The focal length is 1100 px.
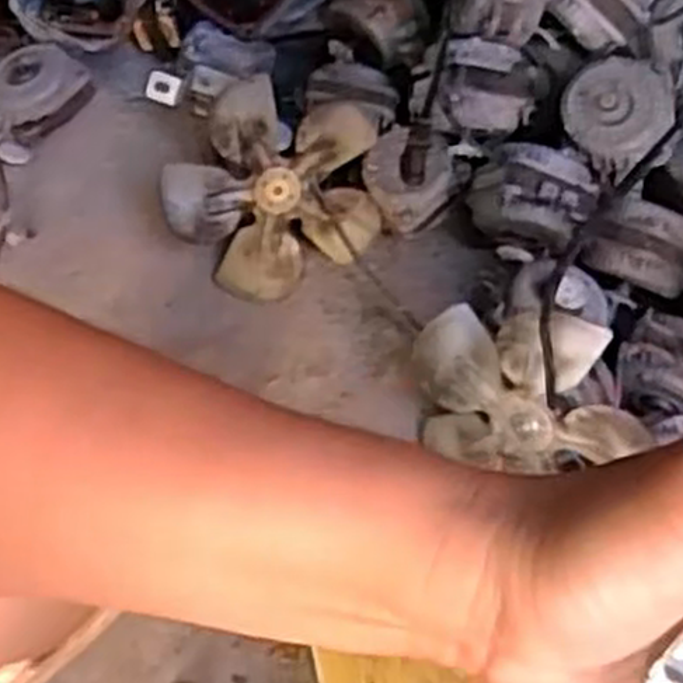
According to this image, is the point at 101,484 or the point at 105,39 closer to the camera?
the point at 101,484

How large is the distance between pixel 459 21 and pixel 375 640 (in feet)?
2.18

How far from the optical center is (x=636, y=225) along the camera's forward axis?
0.85 meters

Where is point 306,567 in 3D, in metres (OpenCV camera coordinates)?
(-0.009, 0.054, 0.278)

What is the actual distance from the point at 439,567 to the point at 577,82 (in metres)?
0.68

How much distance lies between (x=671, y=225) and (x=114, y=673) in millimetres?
521

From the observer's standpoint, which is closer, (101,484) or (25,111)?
(101,484)

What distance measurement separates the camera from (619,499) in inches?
9.73

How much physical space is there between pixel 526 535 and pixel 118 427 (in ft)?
0.34

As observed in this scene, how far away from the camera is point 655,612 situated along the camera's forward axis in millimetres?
244

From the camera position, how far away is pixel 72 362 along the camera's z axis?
292mm

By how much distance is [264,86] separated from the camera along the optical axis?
2.882 ft

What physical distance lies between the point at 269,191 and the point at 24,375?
627mm

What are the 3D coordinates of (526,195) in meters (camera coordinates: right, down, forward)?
(0.142, -0.114, 0.850)

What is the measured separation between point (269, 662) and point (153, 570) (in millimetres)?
539

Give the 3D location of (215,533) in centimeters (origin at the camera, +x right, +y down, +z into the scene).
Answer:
(-3.2, 4.7, 28.2)

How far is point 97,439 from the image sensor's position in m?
0.28

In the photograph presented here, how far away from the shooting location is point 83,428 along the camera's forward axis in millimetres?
284

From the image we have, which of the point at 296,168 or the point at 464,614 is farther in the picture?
the point at 296,168

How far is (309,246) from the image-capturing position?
936 millimetres

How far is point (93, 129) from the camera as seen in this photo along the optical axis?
991 millimetres
